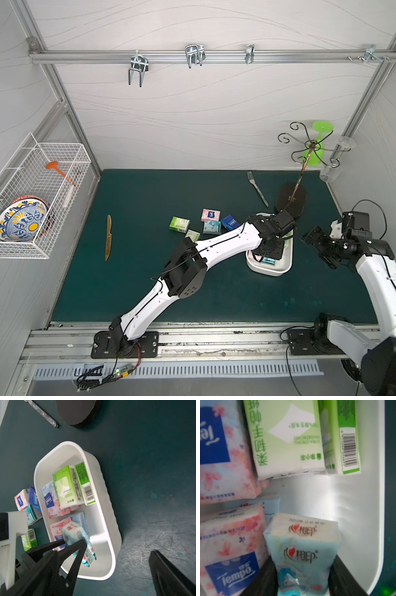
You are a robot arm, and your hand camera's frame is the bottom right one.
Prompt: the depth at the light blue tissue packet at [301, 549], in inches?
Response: The range from the camera to the light blue tissue packet at [301, 549] is 2.6 in.

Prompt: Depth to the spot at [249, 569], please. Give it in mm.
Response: The z-distance from the camera to the spot at [249, 569] is 86 mm.

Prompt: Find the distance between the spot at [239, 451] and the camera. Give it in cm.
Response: The spot at [239, 451] sits 7.2 cm from the camera.

